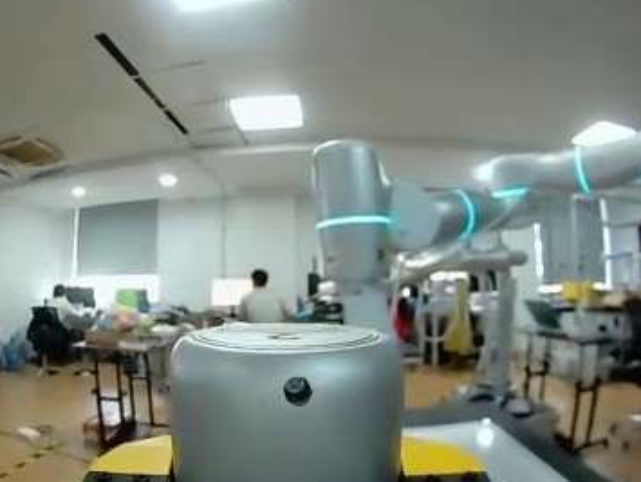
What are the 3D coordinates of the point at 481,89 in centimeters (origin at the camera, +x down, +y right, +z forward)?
(-132.4, 138.9, 291.5)

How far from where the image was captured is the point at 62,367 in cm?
410.7

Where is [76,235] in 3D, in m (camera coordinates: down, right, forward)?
(-0.153, -3.639, 4.913)

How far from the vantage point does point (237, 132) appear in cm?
378.2

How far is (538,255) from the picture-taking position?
4.602 metres

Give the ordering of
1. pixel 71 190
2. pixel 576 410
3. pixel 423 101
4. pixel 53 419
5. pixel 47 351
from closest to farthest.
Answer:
pixel 576 410 → pixel 53 419 → pixel 423 101 → pixel 47 351 → pixel 71 190

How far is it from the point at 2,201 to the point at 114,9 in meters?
3.964

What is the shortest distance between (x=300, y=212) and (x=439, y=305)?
2.217 m

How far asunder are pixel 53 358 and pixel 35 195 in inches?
91.64

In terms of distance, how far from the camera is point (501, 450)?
19.75 inches

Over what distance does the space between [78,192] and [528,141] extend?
5.793 m

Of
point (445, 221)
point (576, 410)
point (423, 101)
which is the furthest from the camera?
point (423, 101)

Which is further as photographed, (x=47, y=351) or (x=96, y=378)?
(x=47, y=351)

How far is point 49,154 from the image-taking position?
11.213ft

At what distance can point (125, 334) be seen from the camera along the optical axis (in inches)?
77.86

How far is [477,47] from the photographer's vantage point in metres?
2.331

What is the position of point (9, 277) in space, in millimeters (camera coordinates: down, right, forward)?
(396, -4263, 3984)

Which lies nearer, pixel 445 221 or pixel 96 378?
pixel 445 221

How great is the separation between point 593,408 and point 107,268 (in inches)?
224.20

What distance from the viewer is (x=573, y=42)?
2.025m

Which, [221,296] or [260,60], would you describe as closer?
[260,60]

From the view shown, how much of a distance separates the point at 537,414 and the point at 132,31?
10.846 ft

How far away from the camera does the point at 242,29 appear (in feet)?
7.034
